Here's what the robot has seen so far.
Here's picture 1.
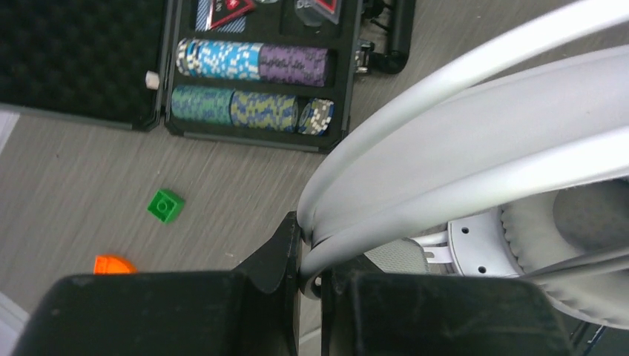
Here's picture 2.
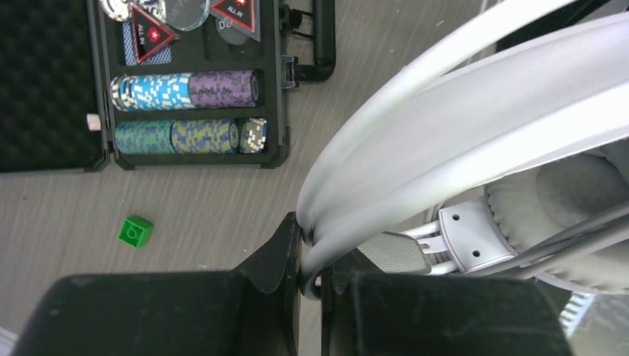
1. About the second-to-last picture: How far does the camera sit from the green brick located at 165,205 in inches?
Close to 15.9 in.
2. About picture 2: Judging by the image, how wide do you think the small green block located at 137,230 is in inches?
Approximately 1.5 in.
